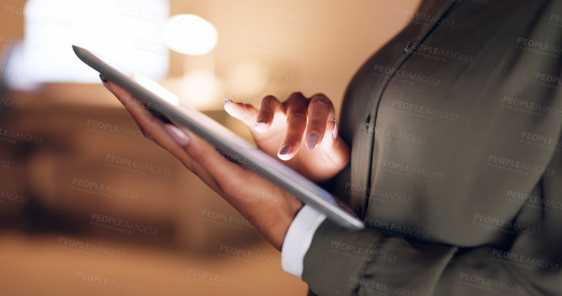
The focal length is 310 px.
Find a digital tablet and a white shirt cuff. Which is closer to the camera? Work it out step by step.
Digital tablet: at (223, 140), depth ≈ 21.8 cm
White shirt cuff: at (300, 239), depth ≈ 24.0 cm
Compare the depths: 21.8 < 24.0
Closer: digital tablet
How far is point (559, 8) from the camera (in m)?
0.198
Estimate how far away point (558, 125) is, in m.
0.198
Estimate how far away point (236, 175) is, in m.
0.256
